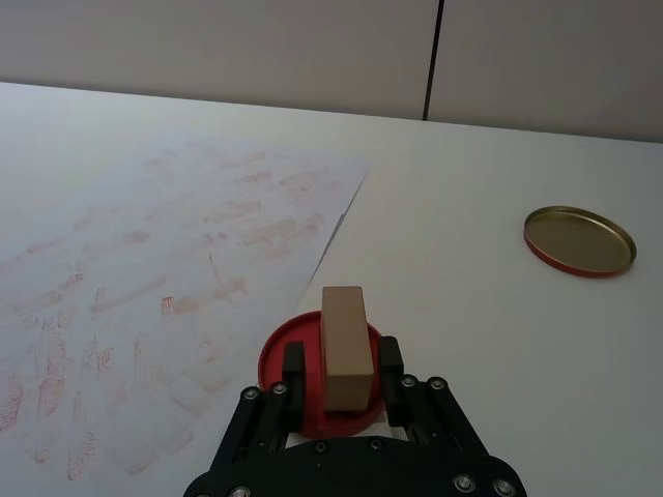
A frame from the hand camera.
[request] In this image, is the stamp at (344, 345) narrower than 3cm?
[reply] Yes
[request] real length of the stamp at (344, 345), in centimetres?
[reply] I'd guess 5.1cm.
